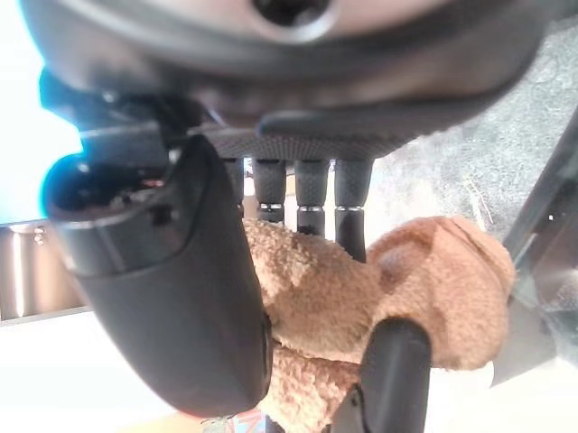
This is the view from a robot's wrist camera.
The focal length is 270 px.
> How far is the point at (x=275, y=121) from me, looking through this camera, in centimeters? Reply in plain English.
The depth of the point at (x=275, y=121) is 5.7 centimeters.
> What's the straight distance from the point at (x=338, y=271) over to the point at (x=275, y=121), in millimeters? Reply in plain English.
The direct distance between the point at (x=338, y=271) and the point at (x=275, y=121) works out to 60 millimeters.
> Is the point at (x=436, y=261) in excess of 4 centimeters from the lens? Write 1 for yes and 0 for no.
1
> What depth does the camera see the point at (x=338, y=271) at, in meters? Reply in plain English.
From the lens, the point at (x=338, y=271) is about 0.098 meters away.
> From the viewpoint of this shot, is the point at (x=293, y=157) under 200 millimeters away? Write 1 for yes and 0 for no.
1
